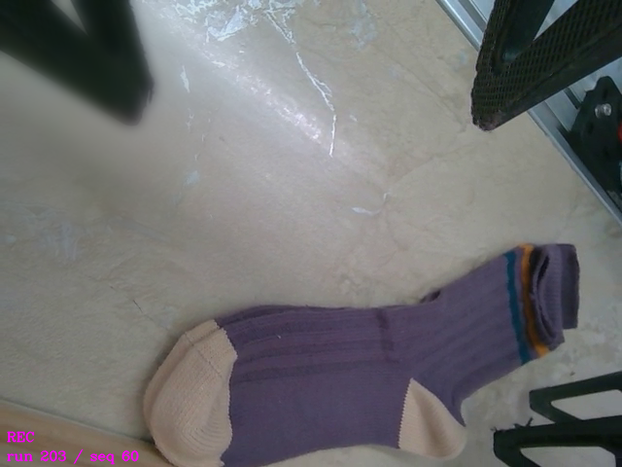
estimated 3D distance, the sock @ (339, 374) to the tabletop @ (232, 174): 12.3 cm
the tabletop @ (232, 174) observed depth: 18.9 cm
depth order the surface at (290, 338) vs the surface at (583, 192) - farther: the surface at (583, 192)
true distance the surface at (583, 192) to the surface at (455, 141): 16.8 cm
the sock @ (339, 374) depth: 21.4 cm
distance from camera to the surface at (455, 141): 25.8 cm
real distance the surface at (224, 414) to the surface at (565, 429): 18.5 cm
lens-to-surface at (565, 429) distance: 21.0 cm
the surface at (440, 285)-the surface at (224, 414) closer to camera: the surface at (224, 414)
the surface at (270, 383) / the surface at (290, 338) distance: 2.5 cm
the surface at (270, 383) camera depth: 19.6 cm
